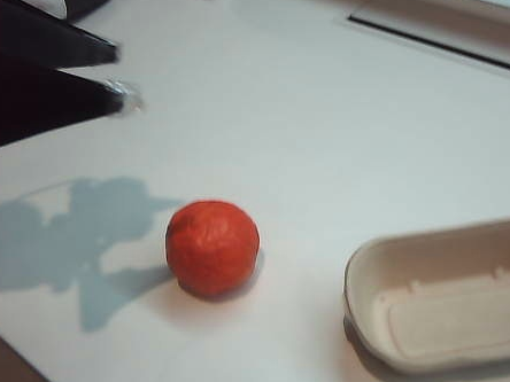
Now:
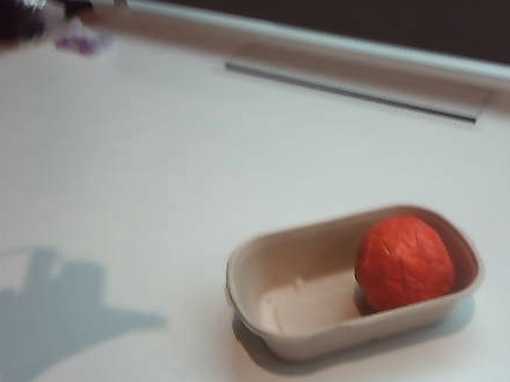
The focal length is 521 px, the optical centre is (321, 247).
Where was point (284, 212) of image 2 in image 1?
[402, 200]
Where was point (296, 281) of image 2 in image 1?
[413, 284]
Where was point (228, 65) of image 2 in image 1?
[352, 18]
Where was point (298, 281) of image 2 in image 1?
[414, 284]
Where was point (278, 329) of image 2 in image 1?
[390, 340]
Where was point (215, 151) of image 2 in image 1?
[334, 121]
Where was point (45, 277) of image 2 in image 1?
hidden
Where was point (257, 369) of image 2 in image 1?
[366, 376]
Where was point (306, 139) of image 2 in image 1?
[431, 113]
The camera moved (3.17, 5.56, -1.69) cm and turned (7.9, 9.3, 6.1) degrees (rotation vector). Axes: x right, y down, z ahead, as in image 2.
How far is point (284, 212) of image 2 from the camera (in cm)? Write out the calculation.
Same point in image 1: (402, 200)
Lens distortion: small
Without the rotation = (402, 200) rotated by (-7.9, -9.3, -6.1) degrees = (315, 268)
Shift in y = 268 − 212 = 56 px
Pixels from centre = 268 − 247 = 21 px
Depth = (focal length × move down − pixels from centre × move ahead) / shift = (521 × 5.56 − 21 × (-1.69)) / 56 = (2896.76 − (-35.49)) / 56 = 2932.25 / 56 = 52.4 cm
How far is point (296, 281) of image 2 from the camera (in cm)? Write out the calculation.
Same point in image 1: (413, 284)
Lens distortion: small
Without the rotation = (413, 284) rotated by (-7.9, -9.3, -6.1) degrees = (336, 351)
Shift in y = 351 − 281 = 70 px
Pixels from centre = 351 − 247 = 104 px
Depth = (focal length × move down − pixels from centre × move ahead) / shift = (521 × 5.56 − 104 × (-1.69)) / 70 = (2896.76 − (-175.76)) / 70 = 3072.52 / 70 = 43.9 cm
